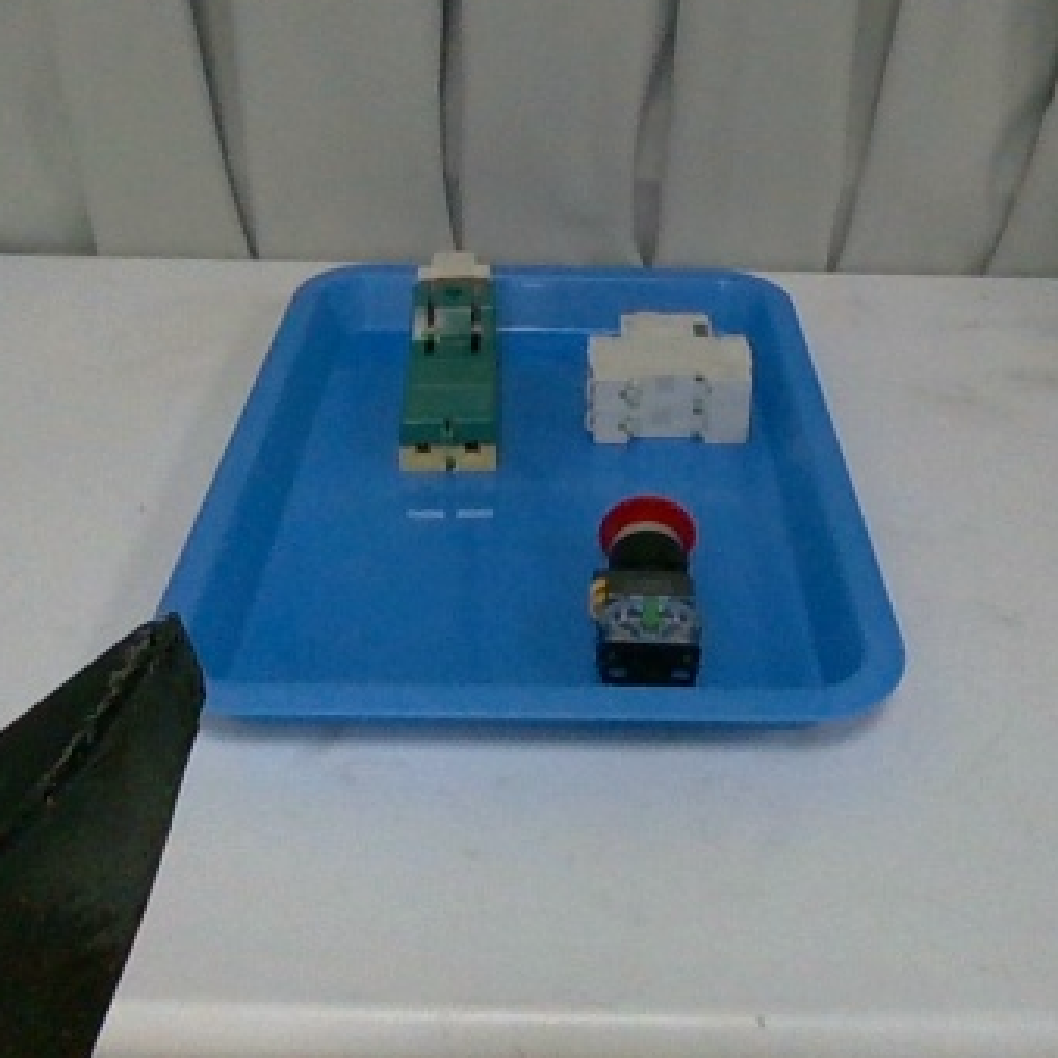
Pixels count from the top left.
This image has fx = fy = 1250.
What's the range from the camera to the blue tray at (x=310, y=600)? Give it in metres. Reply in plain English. The estimated depth of the blue tray at (x=310, y=600) from the camera is 0.496 m.
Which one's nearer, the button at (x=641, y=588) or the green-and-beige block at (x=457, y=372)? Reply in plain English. Comparing the button at (x=641, y=588) and the green-and-beige block at (x=457, y=372), the smaller distance from the camera belongs to the button.
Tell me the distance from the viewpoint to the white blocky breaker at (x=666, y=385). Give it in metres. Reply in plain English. The distance between the lens and the white blocky breaker at (x=666, y=385) is 0.577 m.
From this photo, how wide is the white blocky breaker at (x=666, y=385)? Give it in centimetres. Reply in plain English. In reality, the white blocky breaker at (x=666, y=385) is 7.5 cm wide.
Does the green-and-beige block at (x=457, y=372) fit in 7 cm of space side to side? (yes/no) yes
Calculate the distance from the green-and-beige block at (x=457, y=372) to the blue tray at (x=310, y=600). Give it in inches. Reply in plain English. Going straight from the green-and-beige block at (x=457, y=372) to the blue tray at (x=310, y=600) covers 5.3 in.
